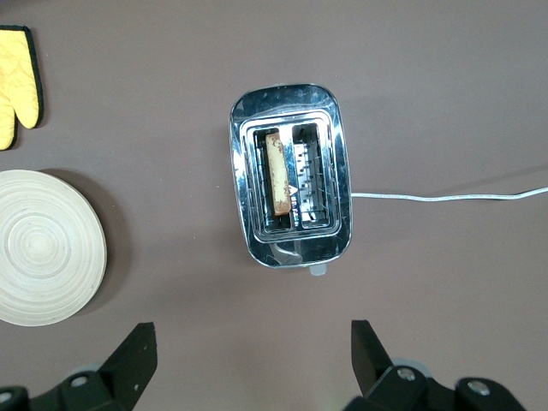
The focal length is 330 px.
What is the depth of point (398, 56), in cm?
59.8
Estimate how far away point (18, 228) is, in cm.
64.2
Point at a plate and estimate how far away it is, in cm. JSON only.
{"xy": [42, 248], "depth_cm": 64.3}
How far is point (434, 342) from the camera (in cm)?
65.6
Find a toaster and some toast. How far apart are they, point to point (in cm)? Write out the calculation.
Toaster: pixel (333, 180), depth: about 45.4 cm
Toast: pixel (277, 170), depth: about 45.1 cm
Gap in the image plane: about 7.7 cm
Depth gap = 45.4 - 45.1 = 0.3 cm
Straight-line distance = sqrt(gap in the image plane^2 + depth gap^2) = sqrt(7.7^2 + 0.3^2) = 7.7 cm
